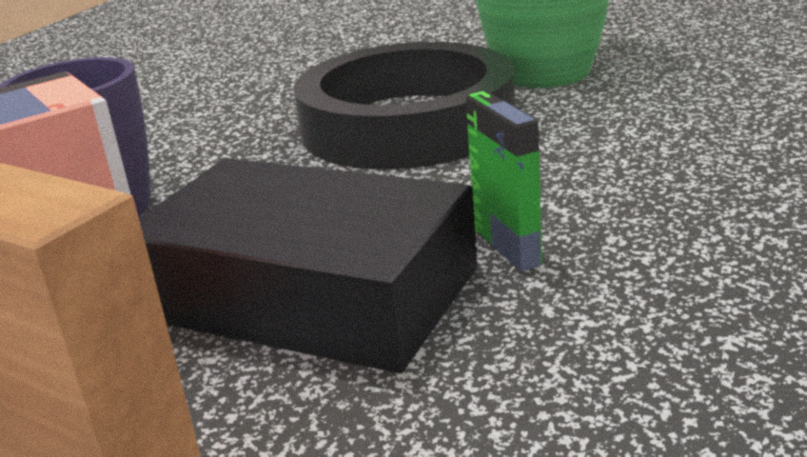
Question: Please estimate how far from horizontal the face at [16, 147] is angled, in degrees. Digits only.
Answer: 90

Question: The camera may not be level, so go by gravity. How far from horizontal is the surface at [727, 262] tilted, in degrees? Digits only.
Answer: 0

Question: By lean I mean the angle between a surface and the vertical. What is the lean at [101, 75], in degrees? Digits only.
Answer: 1

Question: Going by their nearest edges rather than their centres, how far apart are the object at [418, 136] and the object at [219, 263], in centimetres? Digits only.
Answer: 6.4

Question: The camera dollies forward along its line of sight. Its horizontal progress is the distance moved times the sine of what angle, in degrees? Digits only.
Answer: 62

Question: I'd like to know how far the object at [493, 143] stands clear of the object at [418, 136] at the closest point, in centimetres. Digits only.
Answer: 6.1

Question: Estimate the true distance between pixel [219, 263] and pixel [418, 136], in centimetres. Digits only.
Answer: 13.1

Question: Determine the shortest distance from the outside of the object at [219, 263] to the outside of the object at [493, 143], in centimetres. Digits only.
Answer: 1.1

